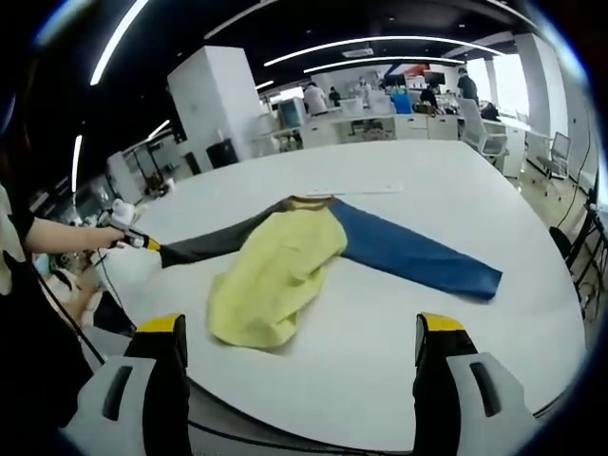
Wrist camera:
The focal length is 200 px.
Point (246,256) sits 420 mm from the camera.
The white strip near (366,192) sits 550 mm from the camera.
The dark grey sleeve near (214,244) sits 537 mm from the camera.
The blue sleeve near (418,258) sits 310 mm from the camera.
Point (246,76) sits 2613 mm from the camera.
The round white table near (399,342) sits 213 mm from the camera.
